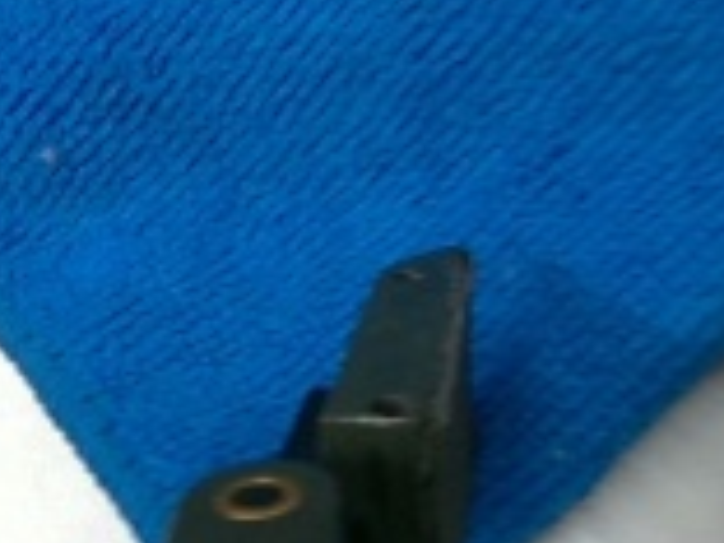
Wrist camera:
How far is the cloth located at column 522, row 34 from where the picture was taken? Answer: 4.6 inches.
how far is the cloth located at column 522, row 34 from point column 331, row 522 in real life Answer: 2.8 inches.
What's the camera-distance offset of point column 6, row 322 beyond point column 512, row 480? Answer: 1.2 inches.
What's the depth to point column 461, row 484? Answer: 3.1 inches.
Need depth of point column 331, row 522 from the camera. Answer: 2.6 inches.
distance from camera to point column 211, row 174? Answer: 5.0 inches.
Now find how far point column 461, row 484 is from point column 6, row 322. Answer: 2.7 inches.
